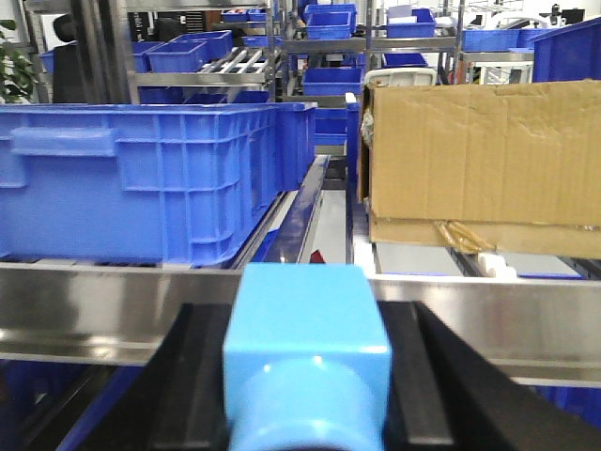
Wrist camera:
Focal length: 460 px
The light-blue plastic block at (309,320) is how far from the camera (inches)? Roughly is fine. 4 in
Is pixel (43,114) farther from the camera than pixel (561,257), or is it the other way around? pixel (561,257)
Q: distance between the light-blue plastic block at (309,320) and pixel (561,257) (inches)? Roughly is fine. 22 in
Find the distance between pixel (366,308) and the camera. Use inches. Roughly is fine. 4 in
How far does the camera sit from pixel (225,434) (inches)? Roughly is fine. 3 in
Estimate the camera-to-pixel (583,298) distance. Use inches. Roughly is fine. 15 in
